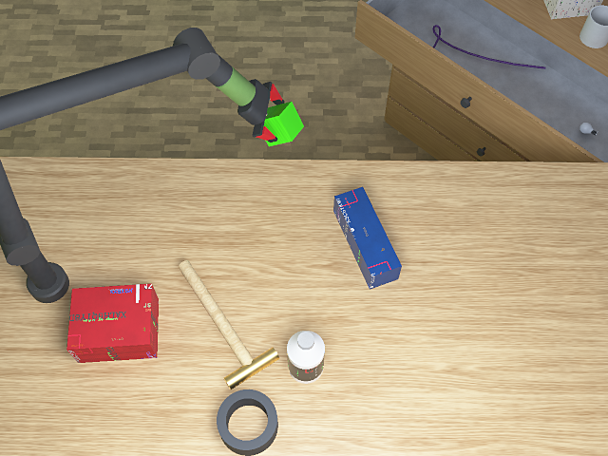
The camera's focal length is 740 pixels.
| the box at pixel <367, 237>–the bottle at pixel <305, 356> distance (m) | 0.30 |
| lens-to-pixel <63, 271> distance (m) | 1.50 |
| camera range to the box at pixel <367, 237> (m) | 1.50 |
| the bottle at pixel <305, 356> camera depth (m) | 1.32 |
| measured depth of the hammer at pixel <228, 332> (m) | 1.44 |
